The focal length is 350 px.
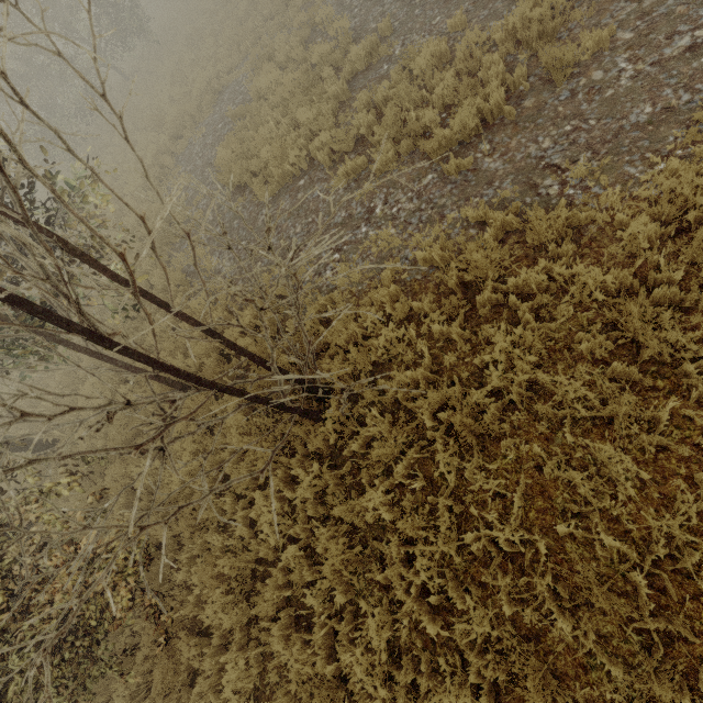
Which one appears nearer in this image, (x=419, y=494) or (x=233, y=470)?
(x=419, y=494)

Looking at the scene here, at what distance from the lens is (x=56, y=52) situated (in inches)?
114

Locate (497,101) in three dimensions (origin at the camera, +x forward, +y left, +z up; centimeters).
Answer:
(596, -247, 424)

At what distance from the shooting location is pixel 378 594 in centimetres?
434

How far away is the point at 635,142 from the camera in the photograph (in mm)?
4773

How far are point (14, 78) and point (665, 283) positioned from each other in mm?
29852

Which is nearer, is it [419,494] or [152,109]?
[419,494]

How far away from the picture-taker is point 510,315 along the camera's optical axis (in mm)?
4777

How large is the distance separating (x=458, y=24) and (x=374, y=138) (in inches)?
122

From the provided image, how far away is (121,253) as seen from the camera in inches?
97.8

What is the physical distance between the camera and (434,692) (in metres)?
3.48

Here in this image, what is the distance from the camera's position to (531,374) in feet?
13.5

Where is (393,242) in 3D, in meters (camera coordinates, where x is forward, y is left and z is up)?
(6.39, -0.77, 1.99)

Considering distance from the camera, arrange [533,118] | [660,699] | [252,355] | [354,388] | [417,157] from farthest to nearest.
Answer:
[417,157], [533,118], [354,388], [252,355], [660,699]

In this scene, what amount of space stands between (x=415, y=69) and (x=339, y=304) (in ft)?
16.9

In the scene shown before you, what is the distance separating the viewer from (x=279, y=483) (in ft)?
17.7

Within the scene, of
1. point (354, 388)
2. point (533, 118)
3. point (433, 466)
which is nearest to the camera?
point (433, 466)

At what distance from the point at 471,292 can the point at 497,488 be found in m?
2.76

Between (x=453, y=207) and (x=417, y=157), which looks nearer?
(x=453, y=207)

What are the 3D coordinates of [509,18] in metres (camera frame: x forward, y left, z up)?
(6.20, -2.78, 5.88)

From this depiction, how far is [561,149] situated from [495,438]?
4466mm

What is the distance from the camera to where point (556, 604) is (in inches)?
134

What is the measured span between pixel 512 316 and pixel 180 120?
1667 cm
